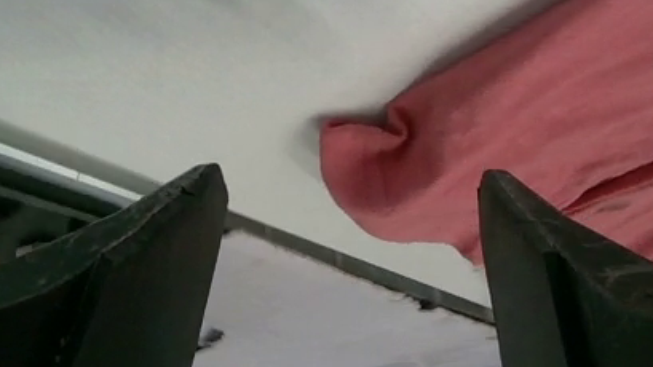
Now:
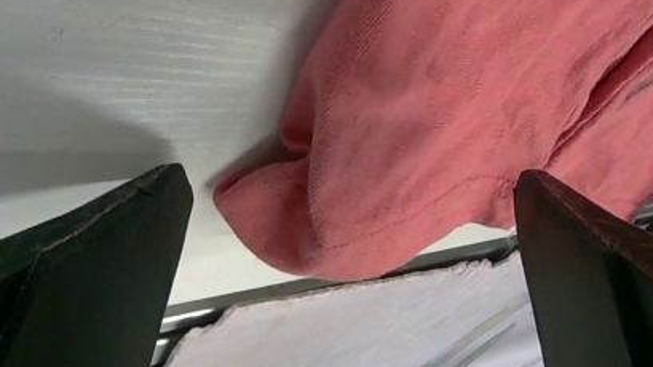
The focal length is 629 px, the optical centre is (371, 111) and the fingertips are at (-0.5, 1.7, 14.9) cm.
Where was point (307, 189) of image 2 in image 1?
[392, 159]
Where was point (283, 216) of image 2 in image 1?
[358, 167]
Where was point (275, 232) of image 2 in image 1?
[347, 175]
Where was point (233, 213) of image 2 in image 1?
[329, 146]
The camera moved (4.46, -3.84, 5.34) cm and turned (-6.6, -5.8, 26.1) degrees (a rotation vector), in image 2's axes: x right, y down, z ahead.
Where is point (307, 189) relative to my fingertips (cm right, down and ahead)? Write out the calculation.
In image 1: (392, 159)
Lens distortion: small
With the camera's turn undone = (392, 159) rotated by (6.6, 5.8, -26.1) degrees = (457, 60)
Shift in x = 457 - 307 = 150 px
Pixels from centre = 457 - 371 = 86 px
Depth = (focal length × move right - pixels from centre × move ahead) / shift = (629 × 4.46 - 86 × 5.34) / 150 = (2805.34 - 459.24) / 150 = 2346.1 / 150 = 15.6 cm
Right of the camera = (x - centre x) × depth / focal length = (307 - 371) × 15.6 / 629 = -1.6 cm
Down from the camera = (y - centre y) × depth / focal length = (189 - 111) × 15.6 / 629 = 1.9 cm
From the fingertips = (right, down, depth) - fingertips = (-1.6, 1.9, 15.6) - (-0.5, 1.7, 14.9) = (-1.1, 0.2, 0.7) cm
Would the fingertips close on that exact spot? yes
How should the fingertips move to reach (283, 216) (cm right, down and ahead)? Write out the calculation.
In image 1: (358, 167)
Lens distortion: small
With the camera's turn undone = (358, 167) rotated by (6.6, 5.8, -26.1) degrees = (429, 83)
Shift in x = 429 - 283 = 146 px
Pixels from centre = 429 - 371 = 58 px
Depth = (focal length × move right - pixels from centre × move ahead) / shift = (629 × 4.46 - 58 × 5.34) / 146 = (2805.34 - 309.72) / 146 = 2495.62 / 146 = 17.1 cm
Right of the camera = (x - centre x) × depth / focal length = (283 - 371) × 17.1 / 629 = -2.4 cm
Down from the camera = (y - centre y) × depth / focal length = (216 - 111) × 17.1 / 629 = 2.9 cm
From the fingertips = (right, down, depth) - fingertips = (-2.4, 2.9, 17.1) - (-0.5, 1.7, 14.9) = (-1.9, 1.2, 2.2) cm
Would the fingertips close on that exact spot? no
